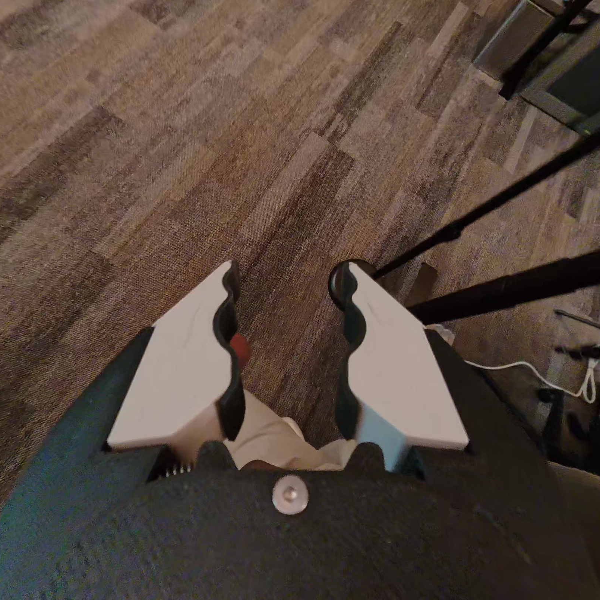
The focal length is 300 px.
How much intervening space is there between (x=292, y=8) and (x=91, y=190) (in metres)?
1.426

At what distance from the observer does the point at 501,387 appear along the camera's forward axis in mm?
1336

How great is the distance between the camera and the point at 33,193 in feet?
3.472

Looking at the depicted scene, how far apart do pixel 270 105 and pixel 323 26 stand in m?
0.639

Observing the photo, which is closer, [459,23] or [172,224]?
[172,224]

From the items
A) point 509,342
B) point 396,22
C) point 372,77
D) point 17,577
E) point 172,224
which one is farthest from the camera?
point 396,22

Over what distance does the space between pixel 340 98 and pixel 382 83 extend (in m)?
0.293

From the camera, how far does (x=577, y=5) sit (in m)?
1.481

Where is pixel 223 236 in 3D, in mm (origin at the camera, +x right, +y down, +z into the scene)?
(-312, -253, 1191)

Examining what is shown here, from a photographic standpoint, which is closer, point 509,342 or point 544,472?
point 544,472

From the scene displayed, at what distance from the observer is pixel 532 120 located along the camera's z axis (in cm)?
177.2

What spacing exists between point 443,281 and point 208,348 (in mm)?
1473

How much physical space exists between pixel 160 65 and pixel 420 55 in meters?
1.410

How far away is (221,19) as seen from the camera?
4.656 feet

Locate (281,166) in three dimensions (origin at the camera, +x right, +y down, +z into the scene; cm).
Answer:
(-8.7, -59.5, 132.2)

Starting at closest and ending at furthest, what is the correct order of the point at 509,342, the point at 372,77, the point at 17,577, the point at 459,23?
the point at 17,577 < the point at 509,342 < the point at 372,77 < the point at 459,23

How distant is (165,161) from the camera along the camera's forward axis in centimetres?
120.0

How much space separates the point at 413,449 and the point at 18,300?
132.9 centimetres

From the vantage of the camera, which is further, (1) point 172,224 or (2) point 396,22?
(2) point 396,22

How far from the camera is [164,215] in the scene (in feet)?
3.786

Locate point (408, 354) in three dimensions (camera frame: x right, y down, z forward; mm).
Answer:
(30, 15, 84)

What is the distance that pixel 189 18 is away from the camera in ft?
4.516

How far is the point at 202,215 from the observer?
1.189 metres
